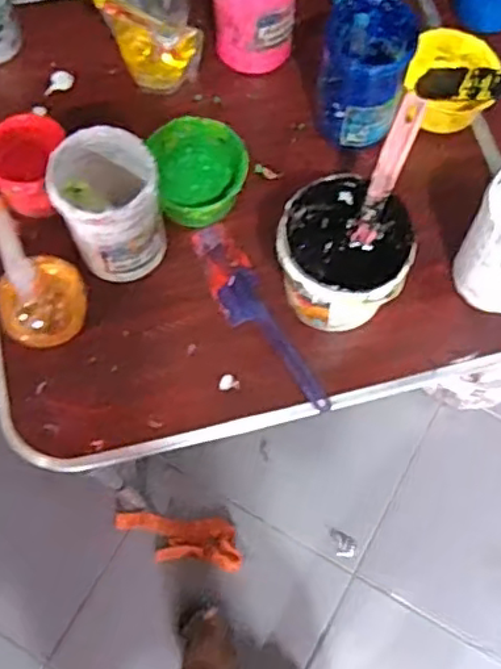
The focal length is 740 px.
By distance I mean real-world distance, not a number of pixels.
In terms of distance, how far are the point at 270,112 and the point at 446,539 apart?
2.942ft

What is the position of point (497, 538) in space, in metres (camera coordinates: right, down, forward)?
(0.466, 0.384, 1.387)

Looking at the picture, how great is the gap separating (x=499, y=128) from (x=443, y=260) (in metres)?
0.245

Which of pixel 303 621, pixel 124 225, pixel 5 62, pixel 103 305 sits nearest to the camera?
pixel 124 225

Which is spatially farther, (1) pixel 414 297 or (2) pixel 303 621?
(2) pixel 303 621

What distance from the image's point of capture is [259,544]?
4.414 ft

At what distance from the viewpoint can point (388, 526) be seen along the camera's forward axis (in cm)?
137.9

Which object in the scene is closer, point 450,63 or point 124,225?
point 124,225

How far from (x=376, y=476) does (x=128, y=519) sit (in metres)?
0.472

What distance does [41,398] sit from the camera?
0.745 metres

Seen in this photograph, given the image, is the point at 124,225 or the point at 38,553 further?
the point at 38,553

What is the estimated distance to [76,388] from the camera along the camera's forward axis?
0.770 metres

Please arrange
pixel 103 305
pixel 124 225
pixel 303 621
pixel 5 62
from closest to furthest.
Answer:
pixel 124 225
pixel 103 305
pixel 5 62
pixel 303 621

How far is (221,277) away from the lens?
798mm

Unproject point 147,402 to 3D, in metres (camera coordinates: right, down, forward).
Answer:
(-0.106, 0.071, 0.767)

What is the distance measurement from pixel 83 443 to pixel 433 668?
909mm

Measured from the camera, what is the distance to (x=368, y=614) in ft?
4.397

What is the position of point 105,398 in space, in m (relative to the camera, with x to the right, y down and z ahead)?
(-0.149, 0.066, 0.765)

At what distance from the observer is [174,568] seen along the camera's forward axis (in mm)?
1340

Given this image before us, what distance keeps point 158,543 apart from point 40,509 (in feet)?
0.773

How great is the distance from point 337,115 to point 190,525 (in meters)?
0.847

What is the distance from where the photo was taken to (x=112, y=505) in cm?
139.6

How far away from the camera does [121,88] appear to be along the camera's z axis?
88.6cm
